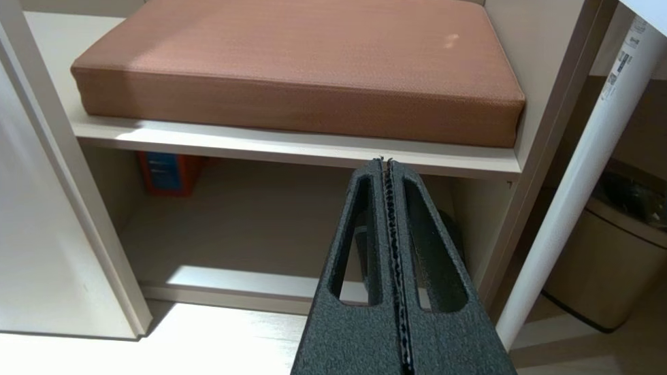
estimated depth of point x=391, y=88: 25.6 inches.
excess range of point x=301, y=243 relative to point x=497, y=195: 11.1 inches.
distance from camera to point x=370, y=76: 26.1 inches.
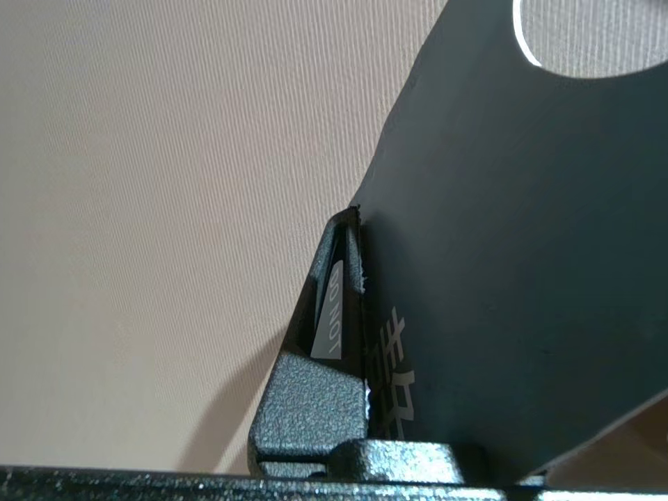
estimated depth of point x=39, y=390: 9.9 inches.
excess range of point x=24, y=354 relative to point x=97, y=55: 3.1 inches.
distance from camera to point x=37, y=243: 8.4 inches.
